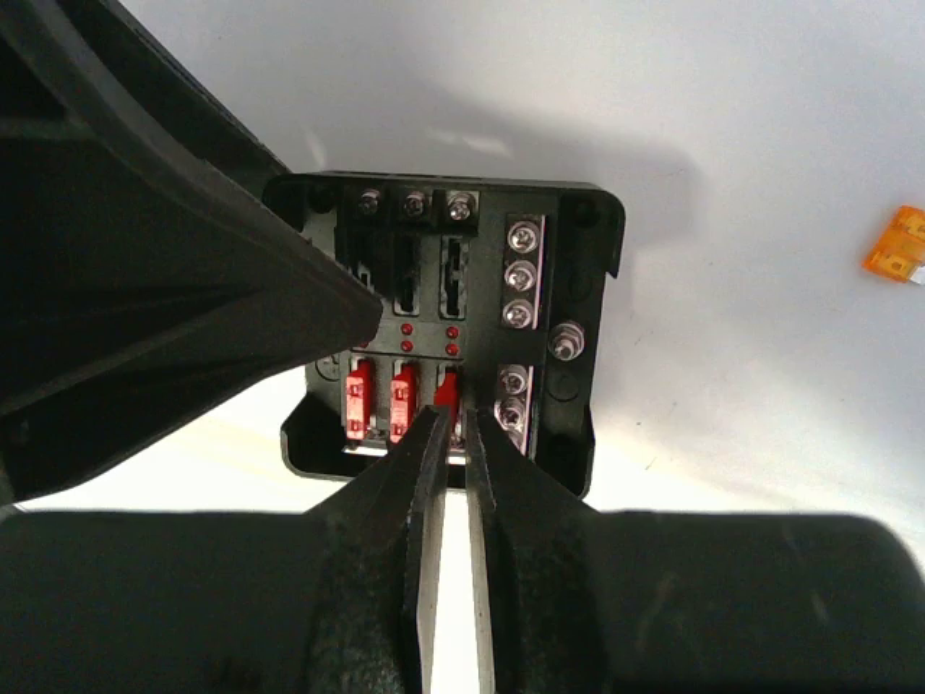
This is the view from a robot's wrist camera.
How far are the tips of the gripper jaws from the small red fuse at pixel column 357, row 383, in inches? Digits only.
1.2

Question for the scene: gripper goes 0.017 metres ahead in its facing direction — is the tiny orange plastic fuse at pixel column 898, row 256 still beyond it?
Yes

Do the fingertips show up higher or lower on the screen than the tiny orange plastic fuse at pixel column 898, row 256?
Lower

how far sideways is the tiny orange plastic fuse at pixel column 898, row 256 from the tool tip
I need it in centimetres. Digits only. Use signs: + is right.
12.7

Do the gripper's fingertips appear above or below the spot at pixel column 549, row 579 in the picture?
Above

